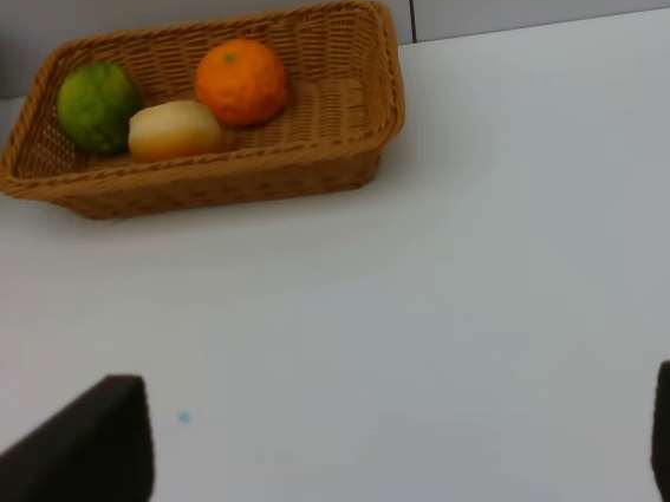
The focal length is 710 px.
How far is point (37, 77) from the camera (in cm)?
58.9
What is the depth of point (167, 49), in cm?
61.6
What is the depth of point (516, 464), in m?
0.38
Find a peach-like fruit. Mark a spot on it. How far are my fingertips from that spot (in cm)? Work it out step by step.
Where the fingertips would meet: pixel (405, 406), depth ≈ 12.0 cm
Peach-like fruit: pixel (174, 130), depth ≈ 50.5 cm
Forward = object depth - fingertip depth = 50.5 - 12.0 = 38.5 cm
Right of the fingertips ≈ -14.8 cm
Down from the fingertips ≈ -9.6 cm
Total distance = √(forward² + right² + down²) = √(38.5² + (-14.8)² + (-9.6)²) = 42.3 cm
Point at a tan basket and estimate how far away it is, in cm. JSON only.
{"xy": [236, 177], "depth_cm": 50.9}
